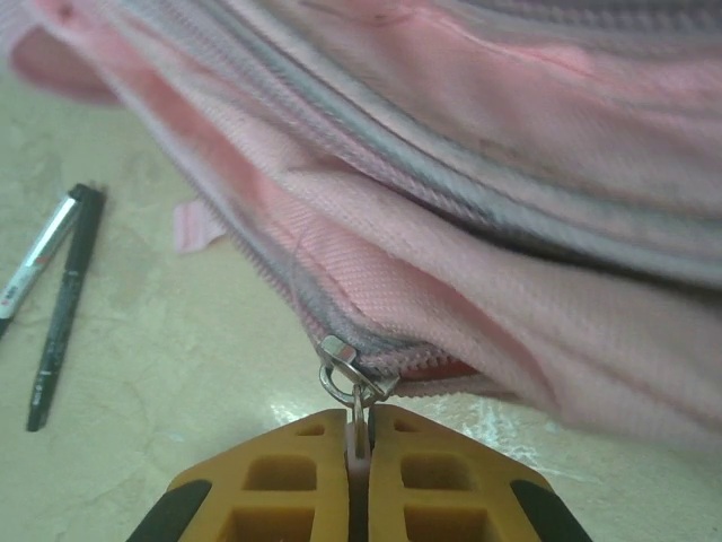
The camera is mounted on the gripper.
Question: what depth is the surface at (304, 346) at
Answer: 0.185 m

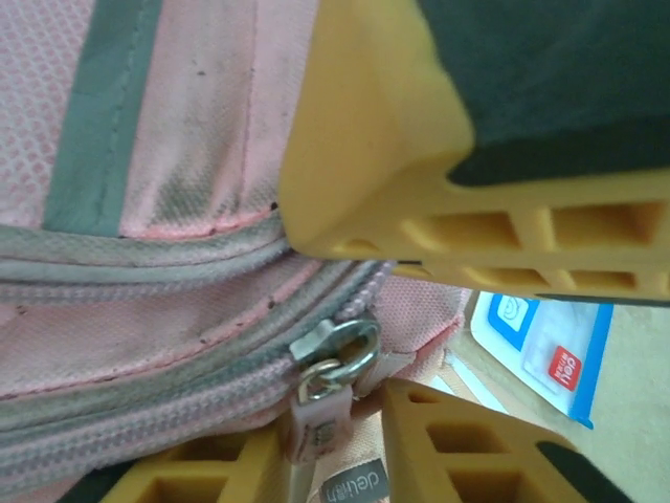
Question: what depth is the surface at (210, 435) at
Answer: 0.072 m

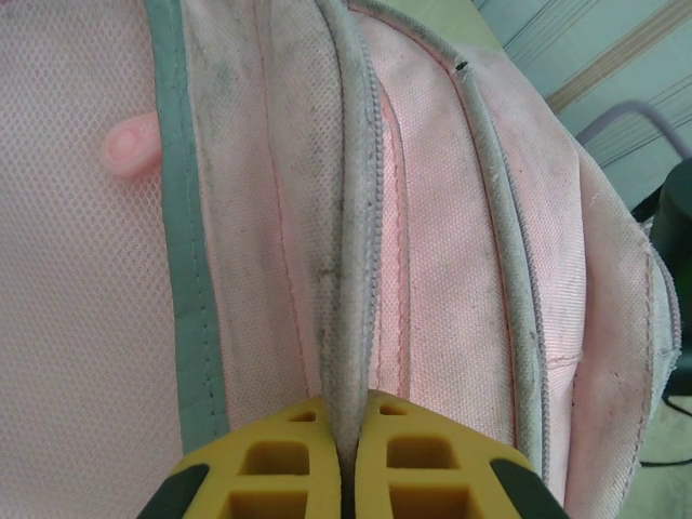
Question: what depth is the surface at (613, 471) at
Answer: 0.117 m

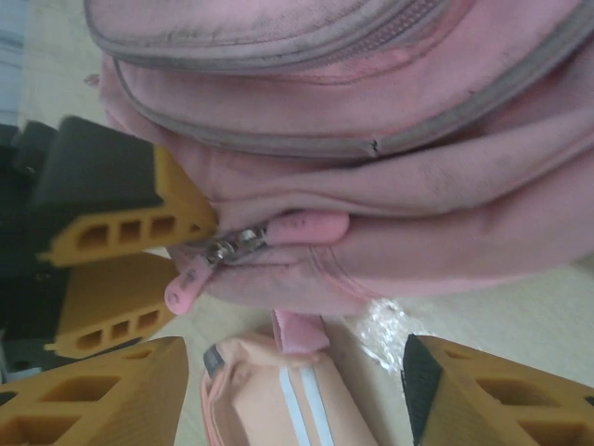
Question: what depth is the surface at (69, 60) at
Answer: 0.388 m

